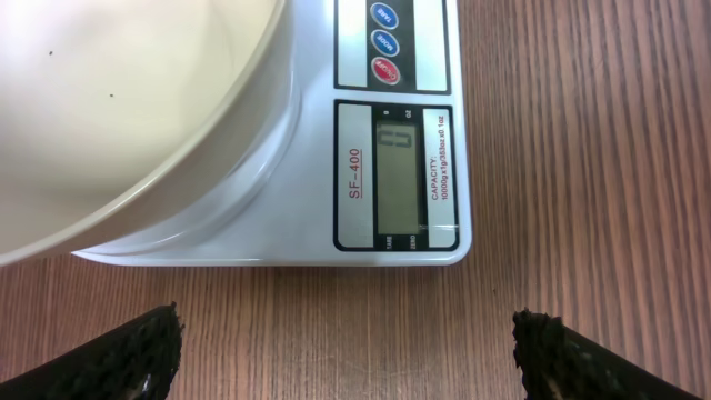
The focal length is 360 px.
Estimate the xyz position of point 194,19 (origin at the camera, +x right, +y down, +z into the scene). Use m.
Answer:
(-0.068, -0.076, 0.150)

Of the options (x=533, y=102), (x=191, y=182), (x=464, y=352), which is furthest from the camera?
(x=533, y=102)

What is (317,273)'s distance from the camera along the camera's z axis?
172 millimetres

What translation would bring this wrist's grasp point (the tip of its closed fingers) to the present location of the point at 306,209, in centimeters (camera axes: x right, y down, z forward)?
(-2.0, -3.0, 5.9)

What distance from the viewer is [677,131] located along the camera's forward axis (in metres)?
0.186

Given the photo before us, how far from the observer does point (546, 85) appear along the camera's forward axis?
0.190m

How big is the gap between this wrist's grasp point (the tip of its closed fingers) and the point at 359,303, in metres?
0.076

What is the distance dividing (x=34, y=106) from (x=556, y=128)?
0.236 metres

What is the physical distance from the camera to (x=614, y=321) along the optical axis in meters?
0.170

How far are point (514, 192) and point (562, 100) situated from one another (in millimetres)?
58

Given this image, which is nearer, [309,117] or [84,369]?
[84,369]

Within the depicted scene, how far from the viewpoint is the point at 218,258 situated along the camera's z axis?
0.150 meters

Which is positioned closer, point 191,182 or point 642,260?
point 191,182

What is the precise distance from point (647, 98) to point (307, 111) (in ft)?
0.587

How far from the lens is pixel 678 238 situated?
0.177 metres

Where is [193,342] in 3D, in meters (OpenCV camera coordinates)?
(-0.075, 0.066, 0.166)

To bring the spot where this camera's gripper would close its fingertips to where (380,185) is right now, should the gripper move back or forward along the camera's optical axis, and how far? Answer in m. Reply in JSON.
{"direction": "forward", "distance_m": 0.064}

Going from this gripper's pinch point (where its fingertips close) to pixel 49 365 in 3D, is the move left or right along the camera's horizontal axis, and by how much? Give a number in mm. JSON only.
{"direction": "left", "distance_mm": 53}

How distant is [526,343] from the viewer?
9.7 cm

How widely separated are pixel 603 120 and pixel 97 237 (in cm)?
22.1

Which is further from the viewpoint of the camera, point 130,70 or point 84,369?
point 130,70

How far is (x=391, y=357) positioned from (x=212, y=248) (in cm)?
9.4

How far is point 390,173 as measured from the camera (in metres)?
0.161

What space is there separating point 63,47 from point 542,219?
0.227 m

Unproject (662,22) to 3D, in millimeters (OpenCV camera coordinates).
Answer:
(169, -98, 197)

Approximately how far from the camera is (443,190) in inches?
6.38

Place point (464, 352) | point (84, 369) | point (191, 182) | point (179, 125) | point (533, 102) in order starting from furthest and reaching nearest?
1. point (533, 102)
2. point (464, 352)
3. point (179, 125)
4. point (191, 182)
5. point (84, 369)
